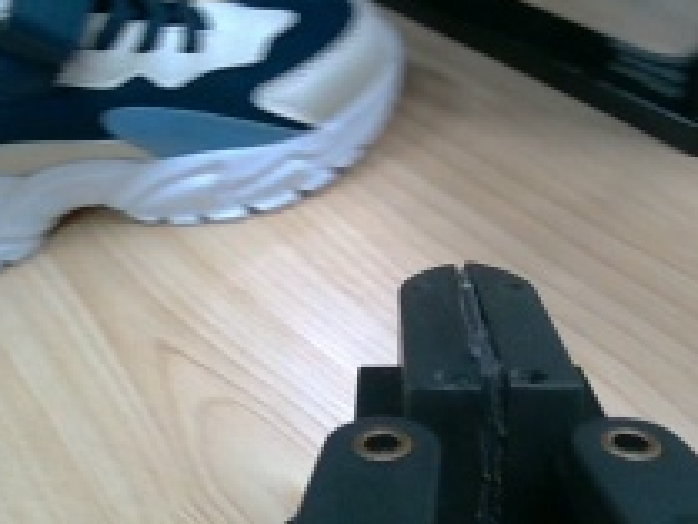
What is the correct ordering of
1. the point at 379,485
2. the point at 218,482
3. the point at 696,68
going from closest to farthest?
the point at 379,485, the point at 218,482, the point at 696,68

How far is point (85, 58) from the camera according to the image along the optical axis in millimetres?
237

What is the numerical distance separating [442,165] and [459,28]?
8.2 centimetres

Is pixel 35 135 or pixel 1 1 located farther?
pixel 35 135

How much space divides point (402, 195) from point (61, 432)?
0.138 metres

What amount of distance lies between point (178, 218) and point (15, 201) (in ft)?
0.183

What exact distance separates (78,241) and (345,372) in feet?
0.407

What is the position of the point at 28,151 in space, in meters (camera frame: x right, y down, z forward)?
(-0.106, -0.036, 0.250)

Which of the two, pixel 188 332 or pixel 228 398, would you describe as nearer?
pixel 228 398

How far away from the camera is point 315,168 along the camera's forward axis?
268mm

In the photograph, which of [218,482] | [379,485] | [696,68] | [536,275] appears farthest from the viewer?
[696,68]

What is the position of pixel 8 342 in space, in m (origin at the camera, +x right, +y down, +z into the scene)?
(-0.115, 0.027, 0.253)

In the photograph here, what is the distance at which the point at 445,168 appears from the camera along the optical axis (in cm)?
27.2

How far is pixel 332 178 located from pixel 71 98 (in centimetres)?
9.1

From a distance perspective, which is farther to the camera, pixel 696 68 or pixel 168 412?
pixel 696 68

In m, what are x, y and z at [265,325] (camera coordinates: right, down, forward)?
(-0.026, 0.021, 0.238)

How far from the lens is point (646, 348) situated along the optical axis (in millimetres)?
206

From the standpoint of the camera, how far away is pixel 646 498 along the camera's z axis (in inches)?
2.38

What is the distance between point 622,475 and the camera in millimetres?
64

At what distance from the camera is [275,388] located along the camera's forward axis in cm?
22.1

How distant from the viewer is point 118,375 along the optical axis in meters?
0.235

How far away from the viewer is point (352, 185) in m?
0.276

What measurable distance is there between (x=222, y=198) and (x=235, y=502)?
4.48 inches
